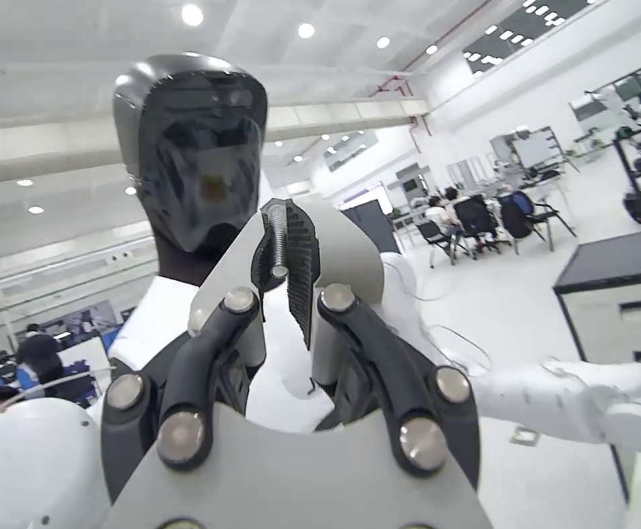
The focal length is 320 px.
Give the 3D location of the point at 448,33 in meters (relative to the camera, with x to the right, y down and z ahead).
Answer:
(2.461, -4.439, 5.664)

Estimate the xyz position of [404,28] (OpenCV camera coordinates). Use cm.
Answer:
(143.7, -406.3, 504.8)

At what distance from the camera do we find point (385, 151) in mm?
6691

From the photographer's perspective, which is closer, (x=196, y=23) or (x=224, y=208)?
(x=224, y=208)

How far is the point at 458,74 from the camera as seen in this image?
6.120 meters

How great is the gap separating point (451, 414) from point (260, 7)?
478.6 cm

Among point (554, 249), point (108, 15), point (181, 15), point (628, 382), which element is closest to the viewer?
point (628, 382)

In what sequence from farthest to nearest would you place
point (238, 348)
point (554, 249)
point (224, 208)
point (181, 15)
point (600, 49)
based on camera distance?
1. point (600, 49)
2. point (554, 249)
3. point (181, 15)
4. point (224, 208)
5. point (238, 348)

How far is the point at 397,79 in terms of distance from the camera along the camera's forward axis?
6.776 meters

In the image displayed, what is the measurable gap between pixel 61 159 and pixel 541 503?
508.7 cm

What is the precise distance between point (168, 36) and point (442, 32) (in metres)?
5.025

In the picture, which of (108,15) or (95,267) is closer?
(108,15)

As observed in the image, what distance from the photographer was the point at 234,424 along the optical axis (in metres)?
0.065

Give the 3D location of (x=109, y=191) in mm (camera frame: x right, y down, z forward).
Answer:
(-3750, -1250, 5289)

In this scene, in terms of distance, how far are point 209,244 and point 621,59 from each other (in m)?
6.728

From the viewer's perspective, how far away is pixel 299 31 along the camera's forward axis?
419.2 cm

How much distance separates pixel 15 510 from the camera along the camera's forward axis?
236 millimetres

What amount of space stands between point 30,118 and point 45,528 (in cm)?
504.2

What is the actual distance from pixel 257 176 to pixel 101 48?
4330 millimetres

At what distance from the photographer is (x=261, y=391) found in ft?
0.971

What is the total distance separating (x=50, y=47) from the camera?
2866 millimetres

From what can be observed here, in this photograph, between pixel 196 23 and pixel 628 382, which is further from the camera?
pixel 196 23

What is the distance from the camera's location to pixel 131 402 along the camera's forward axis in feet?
0.224
